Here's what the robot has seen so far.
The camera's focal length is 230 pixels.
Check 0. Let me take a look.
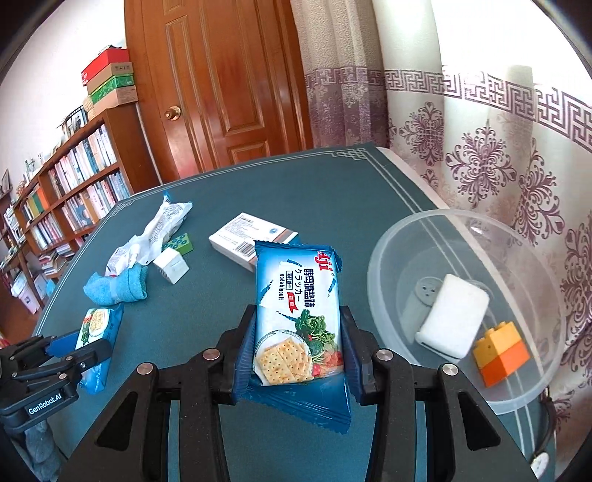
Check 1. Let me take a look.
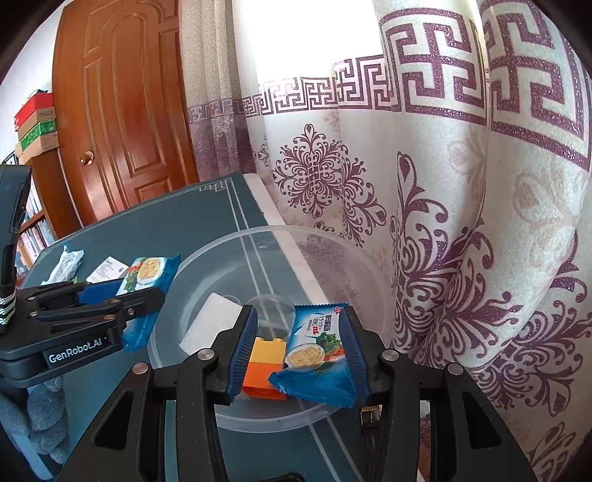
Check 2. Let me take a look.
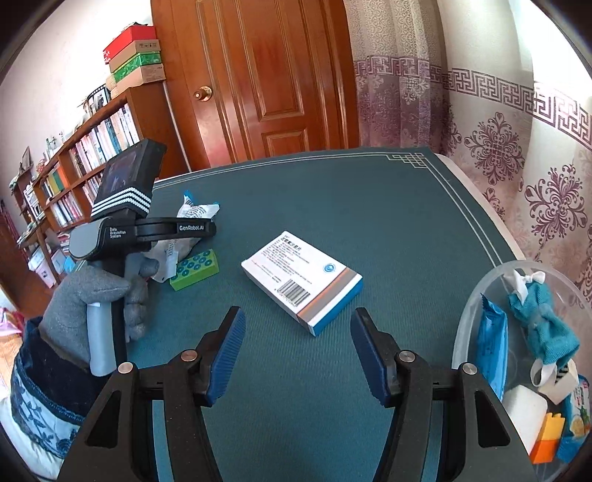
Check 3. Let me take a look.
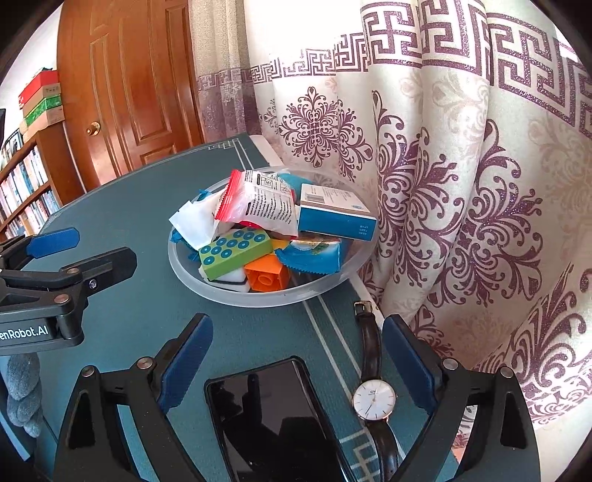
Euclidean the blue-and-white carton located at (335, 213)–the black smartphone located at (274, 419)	154 mm
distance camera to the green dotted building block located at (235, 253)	177 mm
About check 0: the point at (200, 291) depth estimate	242 mm
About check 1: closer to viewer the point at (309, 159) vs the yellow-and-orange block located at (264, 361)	The yellow-and-orange block located at (264, 361)
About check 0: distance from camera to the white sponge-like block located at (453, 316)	136 mm
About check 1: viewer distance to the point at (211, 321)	174 mm
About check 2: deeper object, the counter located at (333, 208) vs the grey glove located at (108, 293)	The counter
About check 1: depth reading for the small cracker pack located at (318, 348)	142 mm
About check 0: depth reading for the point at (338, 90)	477 mm
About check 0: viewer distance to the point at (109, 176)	807 mm
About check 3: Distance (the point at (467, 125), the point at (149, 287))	302 mm
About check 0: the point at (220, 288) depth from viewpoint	241 mm
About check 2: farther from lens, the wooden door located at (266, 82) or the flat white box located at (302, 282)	The wooden door
